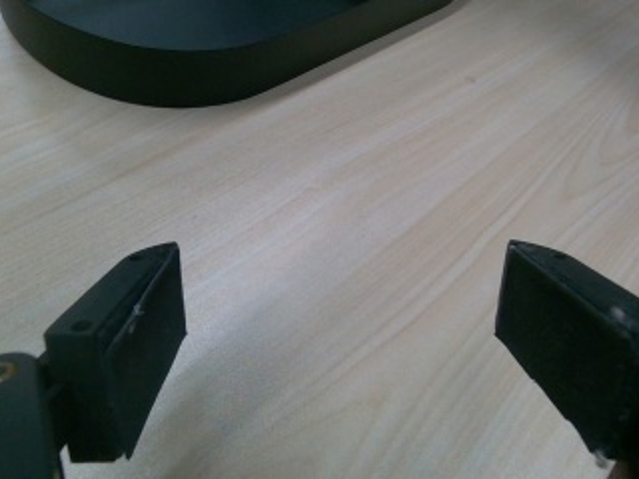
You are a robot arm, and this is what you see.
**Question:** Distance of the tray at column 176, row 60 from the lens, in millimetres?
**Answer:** 161 mm

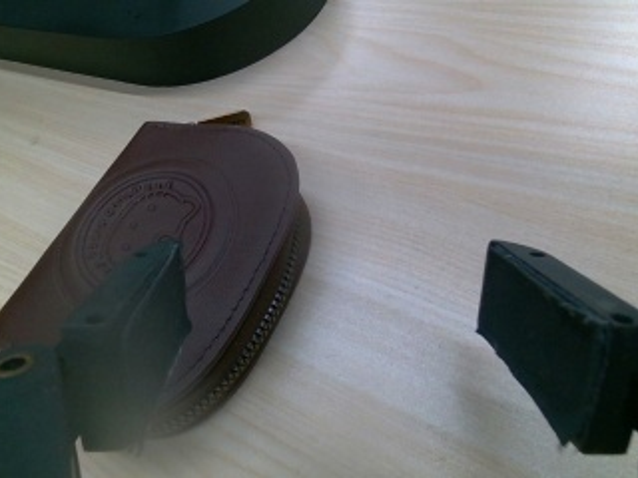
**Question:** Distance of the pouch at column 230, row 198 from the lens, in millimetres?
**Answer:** 142 mm

